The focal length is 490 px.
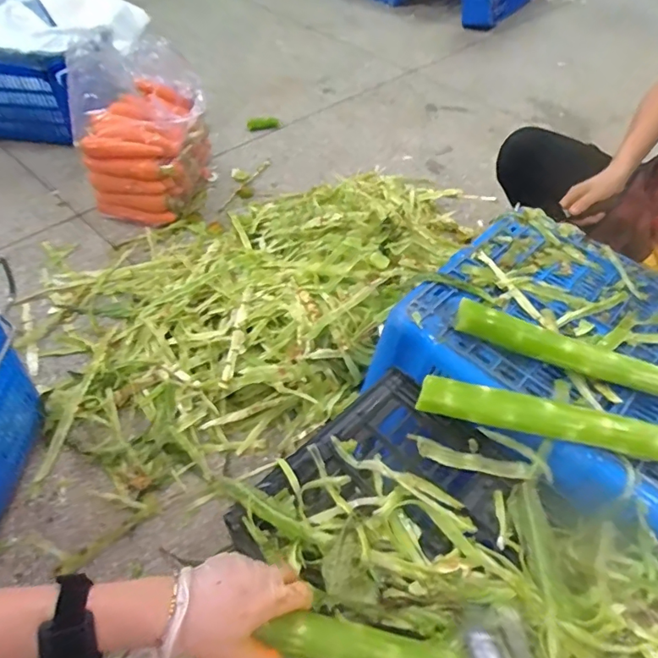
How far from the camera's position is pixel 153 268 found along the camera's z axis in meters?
1.172

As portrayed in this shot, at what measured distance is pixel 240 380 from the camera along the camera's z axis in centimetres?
92.8

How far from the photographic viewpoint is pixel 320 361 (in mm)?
949

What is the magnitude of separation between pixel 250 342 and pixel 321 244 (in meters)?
0.289

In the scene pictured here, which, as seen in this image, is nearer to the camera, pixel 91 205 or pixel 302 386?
pixel 302 386

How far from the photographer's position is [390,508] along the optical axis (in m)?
0.538

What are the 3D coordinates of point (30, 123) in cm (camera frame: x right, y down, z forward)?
(-85.3, -58.9, 141.4)

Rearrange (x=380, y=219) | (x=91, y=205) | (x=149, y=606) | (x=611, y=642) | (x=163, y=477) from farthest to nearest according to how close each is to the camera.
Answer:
(x=91, y=205), (x=380, y=219), (x=163, y=477), (x=611, y=642), (x=149, y=606)

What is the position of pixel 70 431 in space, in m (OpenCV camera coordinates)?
(-0.480, 0.191, 0.917)

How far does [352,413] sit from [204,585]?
26.8 cm

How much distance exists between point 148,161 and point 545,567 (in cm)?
113.4

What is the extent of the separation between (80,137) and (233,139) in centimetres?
51.6

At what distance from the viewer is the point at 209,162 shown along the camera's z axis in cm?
141.6

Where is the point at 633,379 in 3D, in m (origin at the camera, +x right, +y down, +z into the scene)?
(0.373, 0.062, 0.605)

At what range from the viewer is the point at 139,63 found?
1148 millimetres

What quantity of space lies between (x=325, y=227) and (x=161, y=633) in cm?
87.3

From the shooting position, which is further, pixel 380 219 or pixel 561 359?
pixel 380 219

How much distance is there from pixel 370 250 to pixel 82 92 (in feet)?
2.360

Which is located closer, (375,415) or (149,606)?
(149,606)

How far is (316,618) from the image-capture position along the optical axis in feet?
1.420

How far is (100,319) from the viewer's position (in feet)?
3.573

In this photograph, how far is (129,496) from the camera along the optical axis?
846 millimetres

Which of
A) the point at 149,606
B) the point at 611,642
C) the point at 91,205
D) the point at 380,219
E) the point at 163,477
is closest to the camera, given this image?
the point at 149,606
